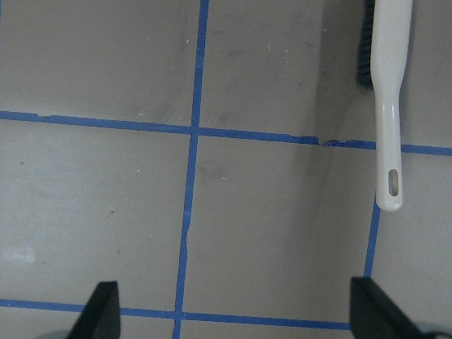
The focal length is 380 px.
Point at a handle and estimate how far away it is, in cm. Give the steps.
Pixel: (390, 198)
Opposite edges: (388, 95), (389, 211)
Apparent span = √((389 − 388)² + (211 − 95)²) = 116 px
Physical span ≈ 12.2 cm
Distance = focal length × physical span ÷ apparent span = 380 × 12.2 ÷ 116 = 40.0 cm
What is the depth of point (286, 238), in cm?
48.1
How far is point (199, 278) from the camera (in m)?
0.485
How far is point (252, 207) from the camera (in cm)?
47.5
